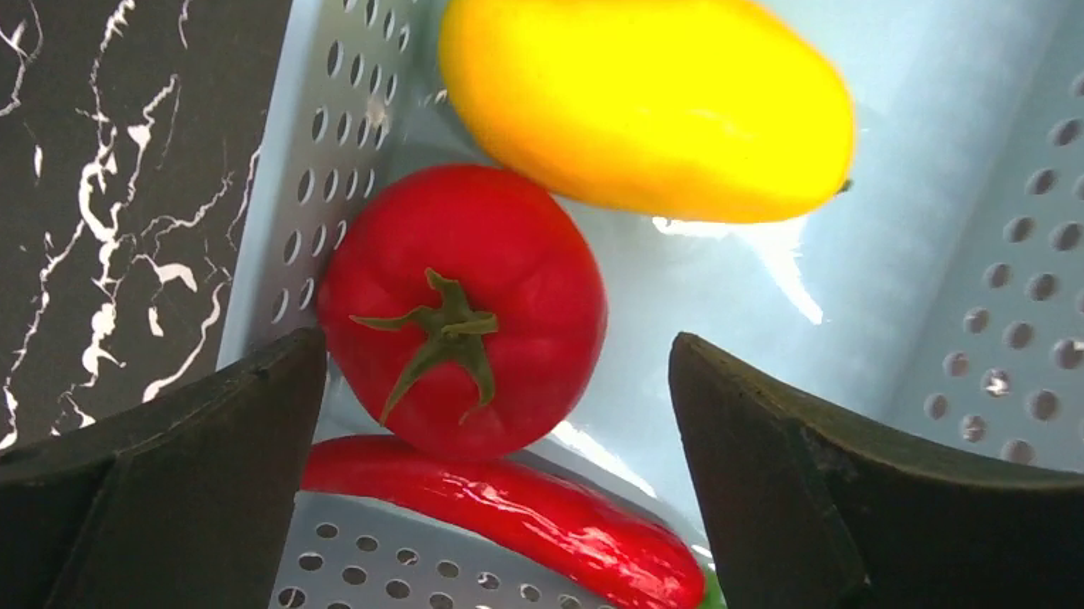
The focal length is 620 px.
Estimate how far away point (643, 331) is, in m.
0.214
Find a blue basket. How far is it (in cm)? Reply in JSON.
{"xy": [341, 114], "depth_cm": 15.0}
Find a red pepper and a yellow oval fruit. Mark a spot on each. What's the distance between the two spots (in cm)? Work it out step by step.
Red pepper: at (524, 507), depth ≈ 20.0 cm
Yellow oval fruit: at (643, 97), depth ≈ 15.5 cm
Gap across the image ≈ 12.4 cm
Depth gap = 20.0 - 15.5 = 4.5 cm
Straight-line distance = √(gap across the image² + depth gap²) = √(12.4² + 4.5²) = 13.2 cm
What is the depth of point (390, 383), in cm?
15.9
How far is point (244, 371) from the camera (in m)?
0.114
